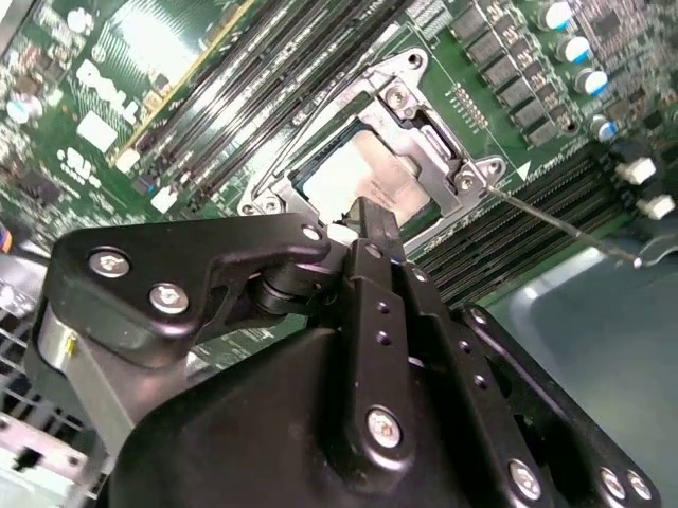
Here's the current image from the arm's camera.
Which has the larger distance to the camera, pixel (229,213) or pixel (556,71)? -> pixel (229,213)
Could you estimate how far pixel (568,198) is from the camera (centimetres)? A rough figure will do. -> 18
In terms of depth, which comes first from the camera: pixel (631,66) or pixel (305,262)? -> pixel (305,262)
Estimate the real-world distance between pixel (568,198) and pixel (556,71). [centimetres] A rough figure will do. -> 5
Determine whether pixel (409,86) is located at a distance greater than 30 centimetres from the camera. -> No
